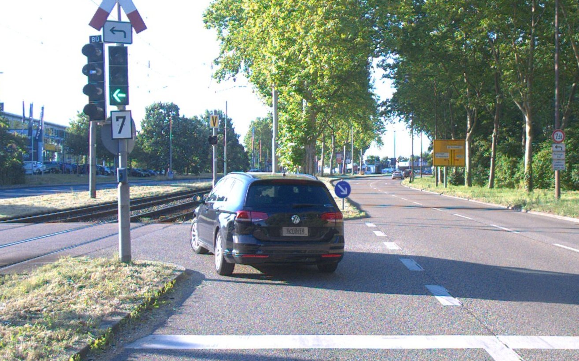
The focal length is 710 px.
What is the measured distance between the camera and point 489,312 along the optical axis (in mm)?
7754

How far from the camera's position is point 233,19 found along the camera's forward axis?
56679mm

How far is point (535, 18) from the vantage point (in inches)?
1829

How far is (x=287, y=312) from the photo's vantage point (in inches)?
310

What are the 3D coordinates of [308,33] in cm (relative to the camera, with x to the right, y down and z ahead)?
(84, -618, 3105)

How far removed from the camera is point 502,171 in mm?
69100

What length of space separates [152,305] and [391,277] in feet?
12.6

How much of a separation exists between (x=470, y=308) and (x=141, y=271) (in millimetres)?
4414

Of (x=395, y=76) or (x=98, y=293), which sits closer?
(x=98, y=293)

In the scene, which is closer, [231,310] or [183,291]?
[231,310]

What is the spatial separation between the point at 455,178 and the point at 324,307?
232 feet

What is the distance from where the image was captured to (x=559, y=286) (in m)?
9.64

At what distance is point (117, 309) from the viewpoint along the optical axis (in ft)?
24.1

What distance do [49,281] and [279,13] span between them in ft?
78.4

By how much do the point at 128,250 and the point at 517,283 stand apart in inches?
289

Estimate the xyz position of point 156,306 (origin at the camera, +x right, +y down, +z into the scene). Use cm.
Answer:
(-145, 132, 790)

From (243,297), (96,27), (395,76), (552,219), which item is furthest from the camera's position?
(395,76)

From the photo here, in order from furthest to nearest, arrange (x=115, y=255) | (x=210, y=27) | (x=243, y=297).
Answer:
(x=210, y=27)
(x=115, y=255)
(x=243, y=297)

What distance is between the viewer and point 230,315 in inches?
303

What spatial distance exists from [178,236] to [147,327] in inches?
377

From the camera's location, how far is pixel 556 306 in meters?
8.12

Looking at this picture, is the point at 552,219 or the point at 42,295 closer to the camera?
the point at 42,295

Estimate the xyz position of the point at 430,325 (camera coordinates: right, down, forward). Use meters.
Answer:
(1.41, 1.38, 7.05)
